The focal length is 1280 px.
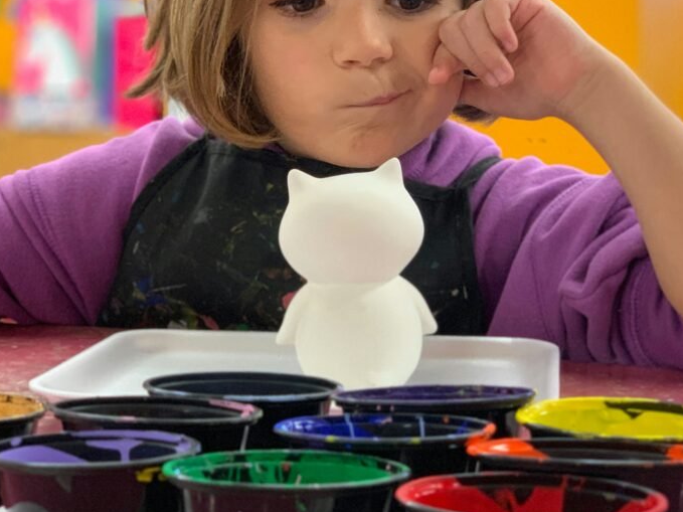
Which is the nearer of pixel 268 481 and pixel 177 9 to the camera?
pixel 268 481

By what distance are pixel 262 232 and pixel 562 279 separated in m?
0.29

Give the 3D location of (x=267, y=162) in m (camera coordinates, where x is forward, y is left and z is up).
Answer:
(1.18, 0.07, 0.09)

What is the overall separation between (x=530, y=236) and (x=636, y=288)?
123 mm

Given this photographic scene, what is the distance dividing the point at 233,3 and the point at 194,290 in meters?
0.28

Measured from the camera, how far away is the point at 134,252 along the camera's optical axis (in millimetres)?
1196

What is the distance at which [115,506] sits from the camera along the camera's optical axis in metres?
0.44

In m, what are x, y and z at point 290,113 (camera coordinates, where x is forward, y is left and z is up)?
(1.05, 0.04, 0.12)

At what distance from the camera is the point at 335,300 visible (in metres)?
0.85

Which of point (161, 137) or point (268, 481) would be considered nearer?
point (268, 481)

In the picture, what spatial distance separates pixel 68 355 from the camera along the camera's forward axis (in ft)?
3.33

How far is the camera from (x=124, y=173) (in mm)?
1222

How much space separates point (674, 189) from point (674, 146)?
4cm

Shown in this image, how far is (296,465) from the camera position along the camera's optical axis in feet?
1.50

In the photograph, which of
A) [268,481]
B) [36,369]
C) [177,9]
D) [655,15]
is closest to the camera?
[268,481]

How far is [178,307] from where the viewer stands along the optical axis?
1183mm

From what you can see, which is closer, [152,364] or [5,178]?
[152,364]

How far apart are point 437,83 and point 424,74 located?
0.04 ft

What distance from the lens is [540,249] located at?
3.51 ft

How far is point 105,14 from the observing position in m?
3.67

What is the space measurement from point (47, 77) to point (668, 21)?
177cm

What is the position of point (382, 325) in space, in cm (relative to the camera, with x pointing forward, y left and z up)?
(84, -3, -5)

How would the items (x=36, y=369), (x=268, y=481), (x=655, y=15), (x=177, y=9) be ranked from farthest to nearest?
1. (x=655, y=15)
2. (x=177, y=9)
3. (x=36, y=369)
4. (x=268, y=481)
